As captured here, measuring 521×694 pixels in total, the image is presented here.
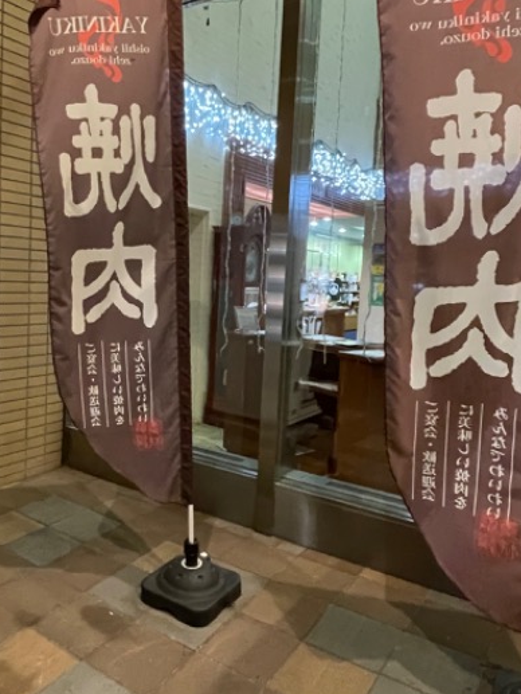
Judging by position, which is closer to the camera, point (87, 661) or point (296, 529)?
point (87, 661)

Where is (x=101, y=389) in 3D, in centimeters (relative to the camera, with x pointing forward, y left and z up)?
(236, 68, -18)

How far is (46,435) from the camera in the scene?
390 centimetres

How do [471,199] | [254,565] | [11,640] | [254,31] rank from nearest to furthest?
[471,199] < [11,640] < [254,565] < [254,31]

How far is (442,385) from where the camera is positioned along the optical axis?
196 cm

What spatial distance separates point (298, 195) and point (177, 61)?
114 centimetres

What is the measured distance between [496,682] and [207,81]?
13.2 ft

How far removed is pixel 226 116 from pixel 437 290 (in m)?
3.15

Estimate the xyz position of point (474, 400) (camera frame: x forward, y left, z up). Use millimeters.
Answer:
(1911, -634, -159)

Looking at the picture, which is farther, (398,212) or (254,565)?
(254,565)

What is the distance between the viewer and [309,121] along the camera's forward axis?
314 cm

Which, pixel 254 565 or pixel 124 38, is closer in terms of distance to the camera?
pixel 124 38

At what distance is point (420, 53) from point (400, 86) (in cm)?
10

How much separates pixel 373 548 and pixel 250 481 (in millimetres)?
733

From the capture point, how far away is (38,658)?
2108mm

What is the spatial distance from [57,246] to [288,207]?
1.32 m

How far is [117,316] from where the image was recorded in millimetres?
2307

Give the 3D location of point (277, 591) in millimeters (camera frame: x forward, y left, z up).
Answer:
(2769, -50, -1130)

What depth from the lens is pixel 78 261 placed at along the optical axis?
2.30m

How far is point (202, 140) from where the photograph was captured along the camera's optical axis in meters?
4.40

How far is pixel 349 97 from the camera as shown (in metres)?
4.40

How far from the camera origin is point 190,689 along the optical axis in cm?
207

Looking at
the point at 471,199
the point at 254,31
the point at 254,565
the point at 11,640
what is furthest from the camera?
the point at 254,31
